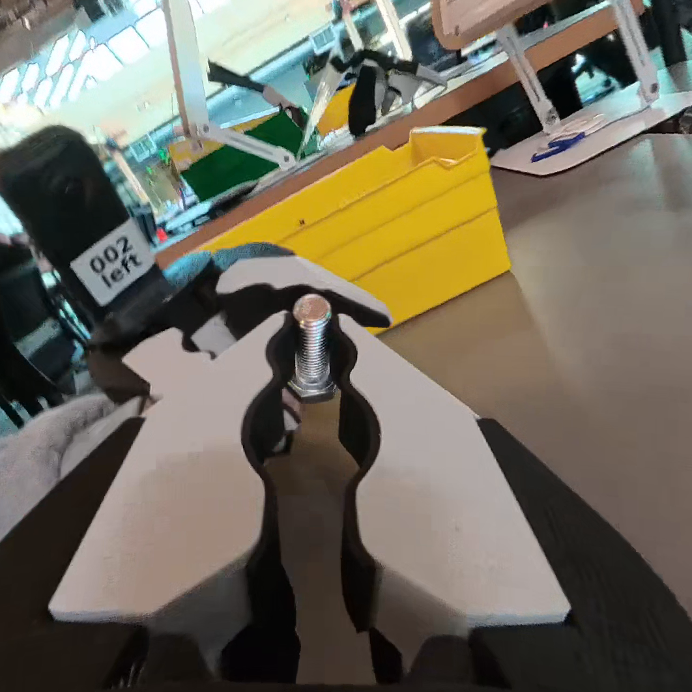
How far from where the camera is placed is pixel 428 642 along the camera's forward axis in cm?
6.0

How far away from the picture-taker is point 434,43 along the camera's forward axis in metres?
2.615

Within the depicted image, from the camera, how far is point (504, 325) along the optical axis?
1.101 ft

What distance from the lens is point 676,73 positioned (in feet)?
2.247

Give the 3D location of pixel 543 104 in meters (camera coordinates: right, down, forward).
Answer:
(0.246, -0.302, 0.696)

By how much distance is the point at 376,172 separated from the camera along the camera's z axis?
1.799ft

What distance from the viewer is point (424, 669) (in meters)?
0.057

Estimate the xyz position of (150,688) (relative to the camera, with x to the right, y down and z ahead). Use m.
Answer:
(-0.020, 0.036, 0.052)

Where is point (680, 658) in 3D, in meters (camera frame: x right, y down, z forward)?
(0.038, 0.036, 0.061)

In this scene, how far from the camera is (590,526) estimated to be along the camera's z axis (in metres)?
0.077

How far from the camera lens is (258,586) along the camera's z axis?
0.071 metres

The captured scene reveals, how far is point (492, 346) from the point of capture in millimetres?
322
